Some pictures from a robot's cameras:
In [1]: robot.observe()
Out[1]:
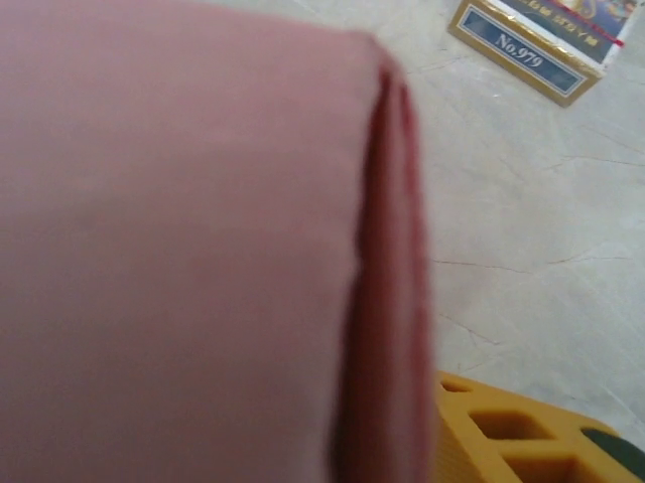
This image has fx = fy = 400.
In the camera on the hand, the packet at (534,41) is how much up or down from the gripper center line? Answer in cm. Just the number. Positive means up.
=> +7.6
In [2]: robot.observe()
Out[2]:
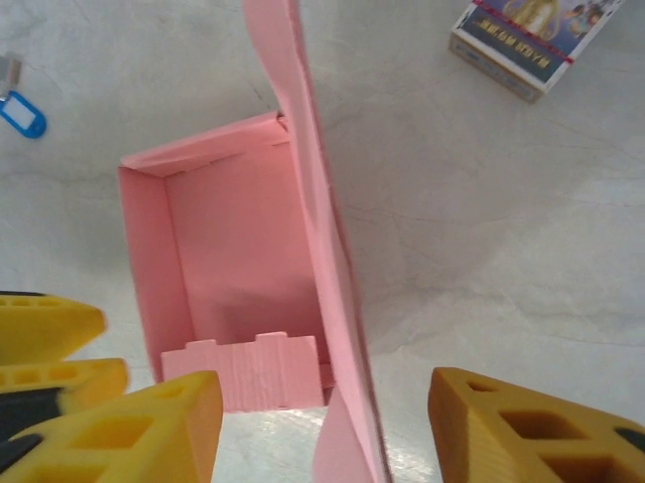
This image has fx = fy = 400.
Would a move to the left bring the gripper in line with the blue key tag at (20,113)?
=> Yes
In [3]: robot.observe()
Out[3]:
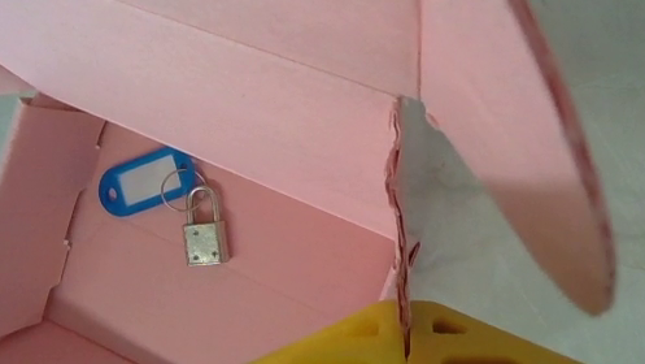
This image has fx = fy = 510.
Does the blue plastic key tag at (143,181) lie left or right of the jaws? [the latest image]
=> left
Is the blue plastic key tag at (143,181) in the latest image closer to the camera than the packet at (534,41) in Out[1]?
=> No
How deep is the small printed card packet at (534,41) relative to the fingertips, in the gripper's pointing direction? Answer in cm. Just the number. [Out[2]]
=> 15.6
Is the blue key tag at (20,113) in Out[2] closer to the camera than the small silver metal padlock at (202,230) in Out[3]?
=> No
